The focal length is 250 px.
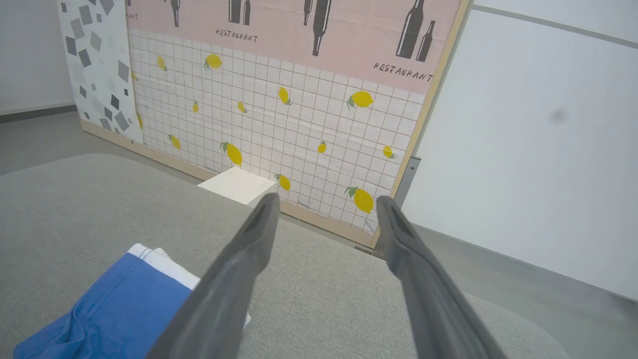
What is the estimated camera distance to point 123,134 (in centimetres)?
128.8

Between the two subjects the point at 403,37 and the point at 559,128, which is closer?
the point at 403,37

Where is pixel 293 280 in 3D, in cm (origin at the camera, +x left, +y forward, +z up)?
(3.9, 36.3, -15.1)

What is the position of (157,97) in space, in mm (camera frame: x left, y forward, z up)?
(738, 1102, 368)

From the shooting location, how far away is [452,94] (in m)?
0.861

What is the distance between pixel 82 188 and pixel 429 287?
0.615 meters

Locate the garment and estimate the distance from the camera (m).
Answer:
[114,309], 0.234 m

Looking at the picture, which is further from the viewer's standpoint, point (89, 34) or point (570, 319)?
point (89, 34)

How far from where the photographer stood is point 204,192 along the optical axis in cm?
52.4

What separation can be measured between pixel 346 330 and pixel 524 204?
0.946 metres

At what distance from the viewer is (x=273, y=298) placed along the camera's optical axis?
0.330m

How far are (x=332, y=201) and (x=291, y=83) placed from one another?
0.463 m

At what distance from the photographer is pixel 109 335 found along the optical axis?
0.719 feet

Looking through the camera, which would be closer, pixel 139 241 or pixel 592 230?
pixel 139 241

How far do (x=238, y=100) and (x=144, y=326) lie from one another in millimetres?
870

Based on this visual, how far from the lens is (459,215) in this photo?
1.009 meters

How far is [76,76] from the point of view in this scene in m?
1.257

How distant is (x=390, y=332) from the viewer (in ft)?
1.056
